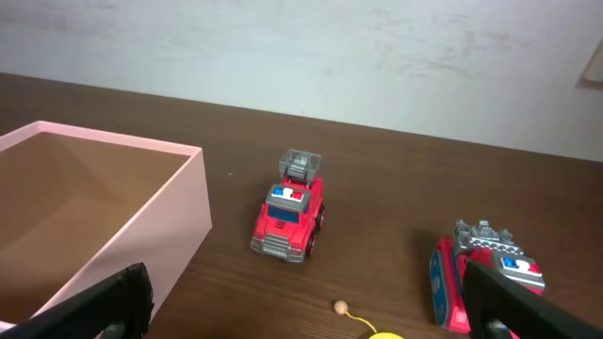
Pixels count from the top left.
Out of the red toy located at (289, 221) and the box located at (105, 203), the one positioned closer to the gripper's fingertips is the red toy.
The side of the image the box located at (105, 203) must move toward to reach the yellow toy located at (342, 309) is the right.
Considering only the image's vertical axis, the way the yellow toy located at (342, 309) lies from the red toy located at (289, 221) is down.
